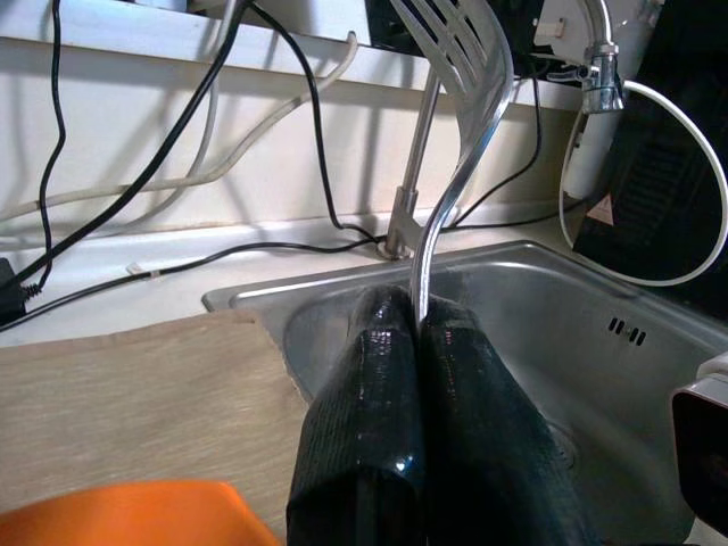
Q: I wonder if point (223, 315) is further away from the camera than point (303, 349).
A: No
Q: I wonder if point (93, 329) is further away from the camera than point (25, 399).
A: Yes
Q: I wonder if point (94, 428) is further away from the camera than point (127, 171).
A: No
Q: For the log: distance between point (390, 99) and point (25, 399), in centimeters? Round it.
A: 47 cm
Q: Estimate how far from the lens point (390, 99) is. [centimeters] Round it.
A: 56 cm
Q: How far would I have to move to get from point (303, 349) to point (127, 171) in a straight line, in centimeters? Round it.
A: 24 cm
